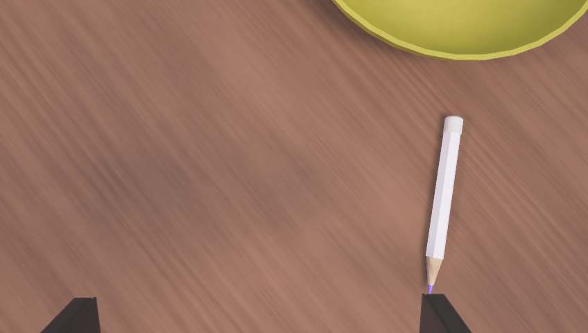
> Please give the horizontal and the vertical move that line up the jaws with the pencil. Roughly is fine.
Approximately 103 millimeters to the right and 12 millimeters up.
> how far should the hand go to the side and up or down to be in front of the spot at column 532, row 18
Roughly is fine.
160 millimeters to the right and 118 millimeters up to line up with the spot at column 532, row 18.
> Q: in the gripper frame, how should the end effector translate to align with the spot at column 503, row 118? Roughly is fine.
Shift it 150 millimeters to the right and 56 millimeters up.
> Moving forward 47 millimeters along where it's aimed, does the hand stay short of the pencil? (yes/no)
yes
